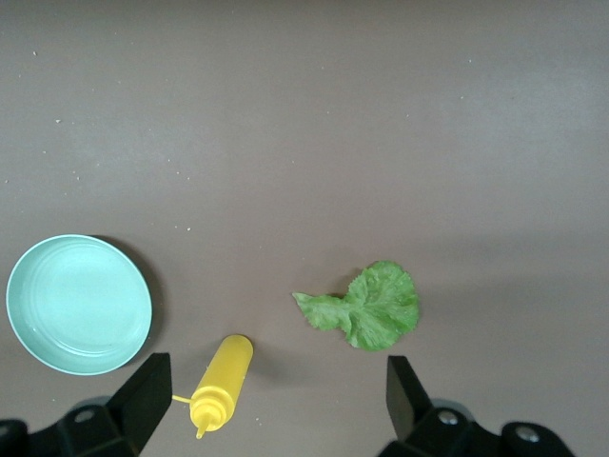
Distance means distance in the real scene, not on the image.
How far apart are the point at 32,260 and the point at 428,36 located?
0.603 meters

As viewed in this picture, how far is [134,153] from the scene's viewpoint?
492 millimetres

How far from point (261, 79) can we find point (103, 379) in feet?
1.588

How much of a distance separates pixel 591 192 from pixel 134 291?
2.083 feet

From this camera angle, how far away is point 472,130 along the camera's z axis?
1.572 feet

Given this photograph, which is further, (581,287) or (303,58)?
(581,287)

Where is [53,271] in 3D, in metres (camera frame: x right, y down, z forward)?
(-0.353, 0.058, 0.509)

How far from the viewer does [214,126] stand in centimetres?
48.5

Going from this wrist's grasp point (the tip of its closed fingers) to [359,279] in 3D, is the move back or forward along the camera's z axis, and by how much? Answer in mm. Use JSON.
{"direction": "forward", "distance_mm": 332}

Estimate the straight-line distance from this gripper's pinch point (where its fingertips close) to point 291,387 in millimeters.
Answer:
406

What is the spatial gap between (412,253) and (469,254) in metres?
0.078

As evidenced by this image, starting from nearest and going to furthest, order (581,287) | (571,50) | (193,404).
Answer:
(193,404), (571,50), (581,287)

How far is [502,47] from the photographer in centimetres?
46.5

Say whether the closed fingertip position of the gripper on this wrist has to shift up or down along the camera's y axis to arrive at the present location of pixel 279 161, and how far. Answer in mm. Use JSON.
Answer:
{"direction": "up", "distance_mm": 151}

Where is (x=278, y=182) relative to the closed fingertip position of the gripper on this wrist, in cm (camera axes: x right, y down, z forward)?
(-2.7, -12.3, 33.0)

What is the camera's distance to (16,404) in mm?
545

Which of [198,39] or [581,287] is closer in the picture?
[198,39]

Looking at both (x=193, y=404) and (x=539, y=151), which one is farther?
(x=539, y=151)

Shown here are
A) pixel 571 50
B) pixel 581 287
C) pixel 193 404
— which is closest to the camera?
pixel 193 404

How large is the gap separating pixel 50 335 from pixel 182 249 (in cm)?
22.9

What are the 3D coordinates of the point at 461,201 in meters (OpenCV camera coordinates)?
(0.207, -0.038, 0.492)

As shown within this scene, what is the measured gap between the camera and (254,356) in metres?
0.528

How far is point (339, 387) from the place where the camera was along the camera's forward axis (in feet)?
1.744

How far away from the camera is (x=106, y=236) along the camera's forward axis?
1.668ft

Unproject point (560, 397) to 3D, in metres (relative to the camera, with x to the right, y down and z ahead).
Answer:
(0.366, 0.241, 0.525)

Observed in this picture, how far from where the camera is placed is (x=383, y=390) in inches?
20.90

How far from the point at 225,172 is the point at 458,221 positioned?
0.320 meters
